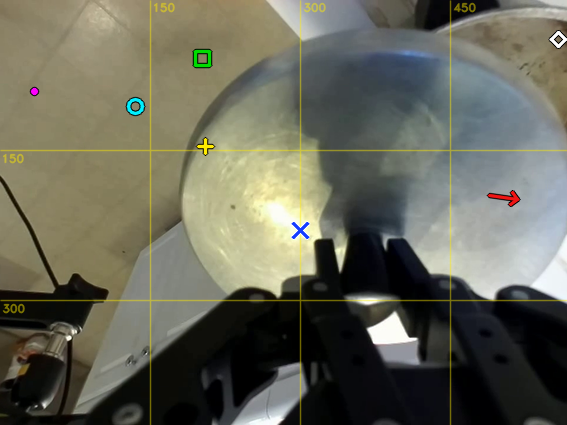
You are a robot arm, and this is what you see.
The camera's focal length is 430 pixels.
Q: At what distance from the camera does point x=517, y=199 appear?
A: 152 millimetres
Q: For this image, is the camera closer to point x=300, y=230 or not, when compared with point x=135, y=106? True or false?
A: true
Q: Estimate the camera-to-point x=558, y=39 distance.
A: 233 millimetres
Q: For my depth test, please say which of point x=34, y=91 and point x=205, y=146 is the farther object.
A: point x=34, y=91
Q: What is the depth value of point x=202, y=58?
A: 1203 millimetres
